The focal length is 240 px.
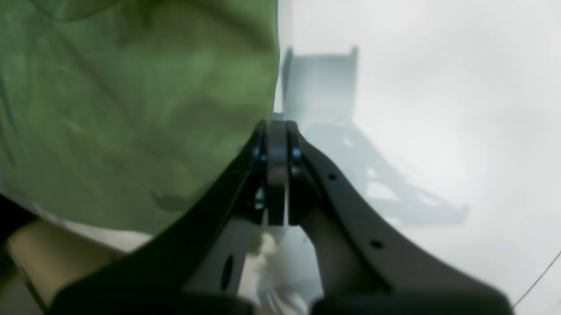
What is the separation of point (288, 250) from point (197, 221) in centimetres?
13.9

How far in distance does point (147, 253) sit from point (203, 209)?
18 mm

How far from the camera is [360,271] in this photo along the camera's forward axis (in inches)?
2.14

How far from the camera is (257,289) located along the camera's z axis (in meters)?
0.219

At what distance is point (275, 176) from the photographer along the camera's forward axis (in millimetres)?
87

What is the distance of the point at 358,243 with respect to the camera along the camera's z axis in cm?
5.7

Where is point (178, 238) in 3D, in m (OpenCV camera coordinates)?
(-0.025, 0.020, 0.058)

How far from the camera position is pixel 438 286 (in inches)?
1.84

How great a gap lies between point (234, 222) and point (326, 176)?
0.110 ft

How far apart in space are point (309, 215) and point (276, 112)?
0.073 metres

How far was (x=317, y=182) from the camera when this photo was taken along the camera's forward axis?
81mm

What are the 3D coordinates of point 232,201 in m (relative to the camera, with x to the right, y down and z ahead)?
(-0.015, 0.013, 0.071)

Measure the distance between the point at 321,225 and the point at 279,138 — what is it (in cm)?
3.8

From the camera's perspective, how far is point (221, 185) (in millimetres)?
78

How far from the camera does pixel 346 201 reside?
0.071 meters

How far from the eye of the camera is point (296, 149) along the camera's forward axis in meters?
0.095

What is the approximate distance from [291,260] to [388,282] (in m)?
0.158

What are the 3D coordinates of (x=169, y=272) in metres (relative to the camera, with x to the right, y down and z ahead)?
(-0.023, 0.023, 0.048)
